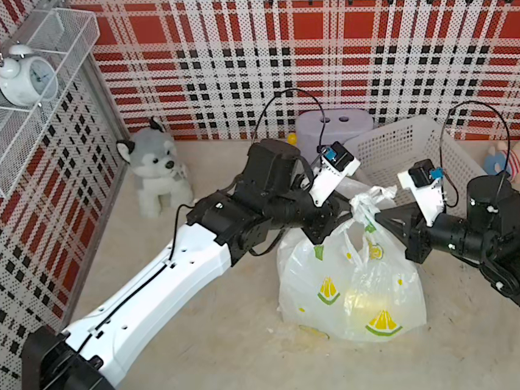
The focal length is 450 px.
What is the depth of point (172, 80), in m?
1.12
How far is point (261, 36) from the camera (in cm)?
103.4
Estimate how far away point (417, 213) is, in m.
0.68
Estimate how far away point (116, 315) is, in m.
0.44
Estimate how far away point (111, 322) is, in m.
0.44
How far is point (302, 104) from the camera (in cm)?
120.0
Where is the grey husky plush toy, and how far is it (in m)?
(163, 179), 1.014 m
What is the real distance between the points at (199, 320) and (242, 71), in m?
0.59
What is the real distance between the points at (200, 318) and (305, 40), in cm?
66.0
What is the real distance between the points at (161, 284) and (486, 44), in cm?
92.0
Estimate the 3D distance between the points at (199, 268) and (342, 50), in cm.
73.3
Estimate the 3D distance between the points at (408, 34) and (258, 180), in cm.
64.4
